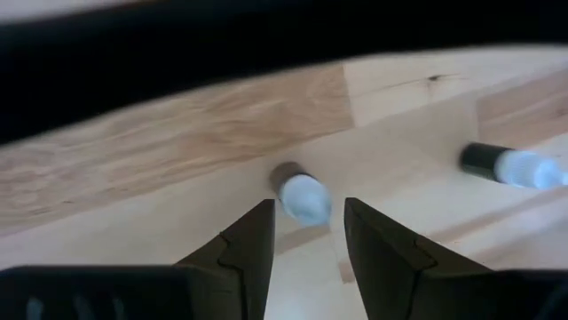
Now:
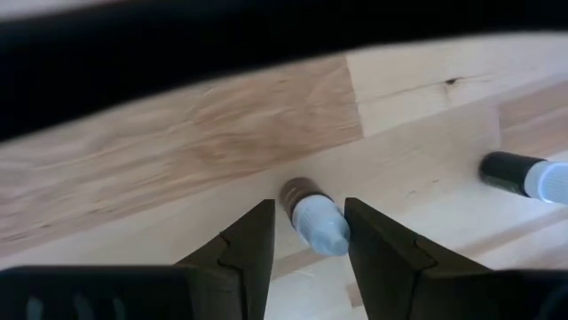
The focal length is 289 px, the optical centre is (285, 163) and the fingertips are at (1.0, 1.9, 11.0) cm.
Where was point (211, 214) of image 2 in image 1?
[215, 194]
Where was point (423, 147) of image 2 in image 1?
[409, 137]
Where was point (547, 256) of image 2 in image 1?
[521, 240]
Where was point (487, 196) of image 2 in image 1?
[466, 183]
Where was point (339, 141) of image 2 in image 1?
[333, 130]
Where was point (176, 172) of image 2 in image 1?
[184, 155]
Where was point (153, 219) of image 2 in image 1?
[163, 198]
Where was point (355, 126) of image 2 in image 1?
[347, 117]
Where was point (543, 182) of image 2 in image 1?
[514, 169]
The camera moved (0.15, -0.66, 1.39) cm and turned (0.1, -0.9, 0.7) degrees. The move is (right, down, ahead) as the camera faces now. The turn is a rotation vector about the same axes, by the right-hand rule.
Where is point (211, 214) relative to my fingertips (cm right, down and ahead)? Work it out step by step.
Same point in image 1: (215, 194)
Lens distortion: small
With the camera's turn undone = (215, 194) rotated by (-0.1, 0.9, -0.7) degrees = (220, 195)
Shift in y = 195 - 214 = -19 px
Pixels from centre = 195 - 163 = 32 px
Depth = (focal length · move down - pixels from centre · move ahead) / shift = (289 · (-0.66) - 32 · 1.39) / (-19) = (-190.74 - 44.48) / (-19) = -235.22 / (-19) = 12.4 cm
Right of the camera = (x - centre x) · depth / focal length = (211 - 285) · 12.4 / 289 = -3.2 cm
Down from the camera = (y - centre y) · depth / focal length = (214 - 163) · 12.4 / 289 = 2.2 cm
From the fingertips = (right, down, depth) - fingertips = (-3.2, 2.2, 12.4) - (1.0, 1.9, 11.0) = (-4.2, 0.3, 1.4) cm
Between the fingers? maybe
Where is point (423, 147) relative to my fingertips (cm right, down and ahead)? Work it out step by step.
Same point in image 1: (409, 137)
Lens distortion: small
With the camera's turn undone = (409, 137) rotated by (-0.1, 0.9, -0.7) degrees = (414, 136)
Shift in y = 136 - 147 = -11 px
Pixels from centre = 136 - 163 = -27 px
Depth = (focal length · move down - pixels from centre · move ahead) / shift = (289 · (-0.66) - (-27) · 1.39) / (-11) = (-190.74 - (-37.53)) / (-11) = -153.21 / (-11) = 13.9 cm
Right of the camera = (x - centre x) · depth / focal length = (423 - 285) · 13.9 / 289 = 6.6 cm
Down from the camera = (y - centre y) · depth / focal length = (147 - 163) · 13.9 / 289 = -0.8 cm
From the fingertips = (right, down, depth) - fingertips = (6.6, -0.8, 13.9) - (1.0, 1.9, 11.0) = (5.6, -2.7, 2.9) cm
Between the fingers? no
